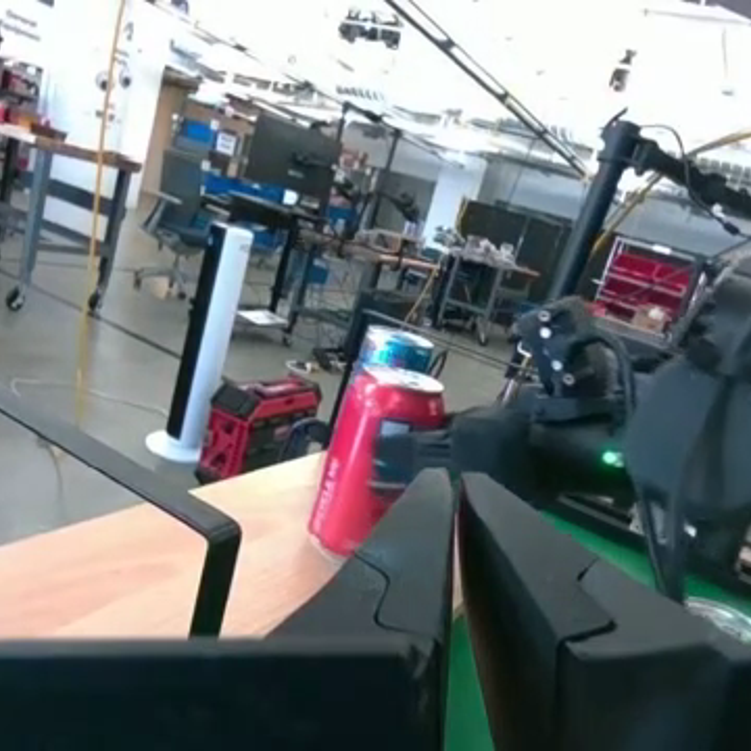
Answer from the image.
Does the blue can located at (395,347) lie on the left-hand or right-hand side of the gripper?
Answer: Left
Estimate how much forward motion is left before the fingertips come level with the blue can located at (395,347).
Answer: Approx. 33.7 centimetres
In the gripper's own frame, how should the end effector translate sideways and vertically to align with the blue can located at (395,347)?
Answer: 1.1 centimetres to the left and 7.8 centimetres down
